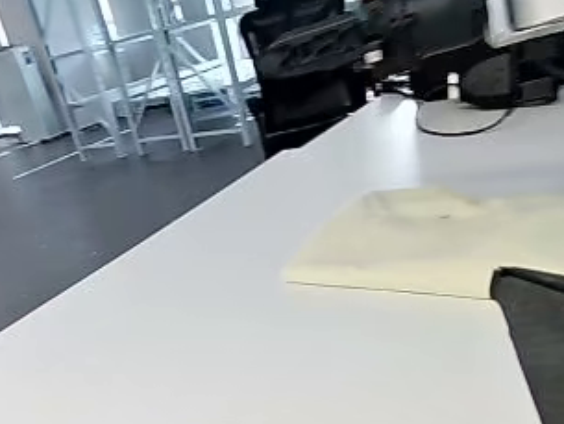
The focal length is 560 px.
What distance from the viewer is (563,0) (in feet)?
1.315

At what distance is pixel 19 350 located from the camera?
1.712 ft

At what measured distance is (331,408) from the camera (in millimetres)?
346

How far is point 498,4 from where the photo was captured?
417 mm

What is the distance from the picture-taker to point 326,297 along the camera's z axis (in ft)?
1.583
